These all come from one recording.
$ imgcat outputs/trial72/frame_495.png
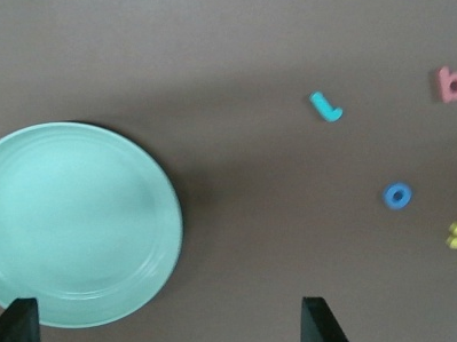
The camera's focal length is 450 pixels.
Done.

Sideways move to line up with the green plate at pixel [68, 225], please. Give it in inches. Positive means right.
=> -4.4
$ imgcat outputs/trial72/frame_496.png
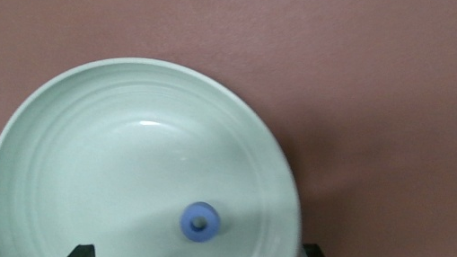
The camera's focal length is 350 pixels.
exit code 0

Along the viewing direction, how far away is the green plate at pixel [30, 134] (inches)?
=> 8.8
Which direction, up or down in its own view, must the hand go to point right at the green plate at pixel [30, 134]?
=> up
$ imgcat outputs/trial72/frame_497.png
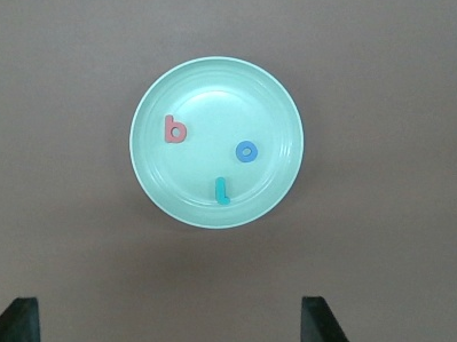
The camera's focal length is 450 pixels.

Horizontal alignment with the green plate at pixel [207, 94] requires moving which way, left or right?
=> right
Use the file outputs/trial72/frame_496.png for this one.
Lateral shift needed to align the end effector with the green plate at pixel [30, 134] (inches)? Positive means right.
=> -4.4
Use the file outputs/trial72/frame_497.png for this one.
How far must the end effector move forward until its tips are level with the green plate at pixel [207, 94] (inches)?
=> 14.3
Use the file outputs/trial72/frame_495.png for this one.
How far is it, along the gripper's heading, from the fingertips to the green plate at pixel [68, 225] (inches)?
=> 9.7
